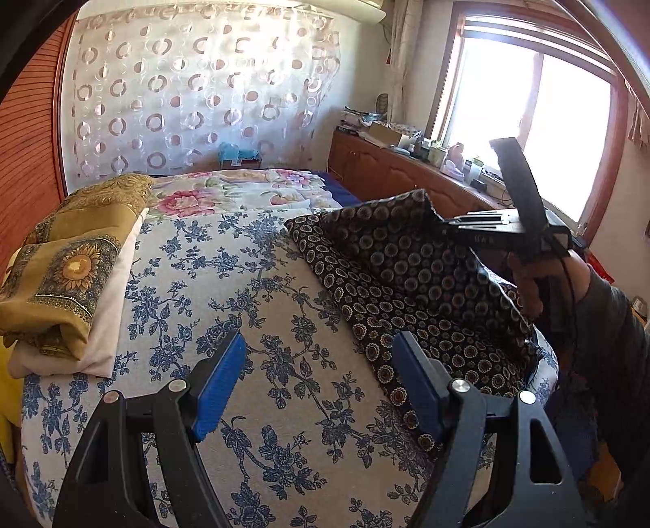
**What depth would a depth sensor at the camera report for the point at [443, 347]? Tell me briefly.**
0.229 metres from the camera.

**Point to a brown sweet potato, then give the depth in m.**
I can't tell, because I don't see any brown sweet potato.

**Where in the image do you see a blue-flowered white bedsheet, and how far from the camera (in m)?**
[244, 309], 0.241 metres

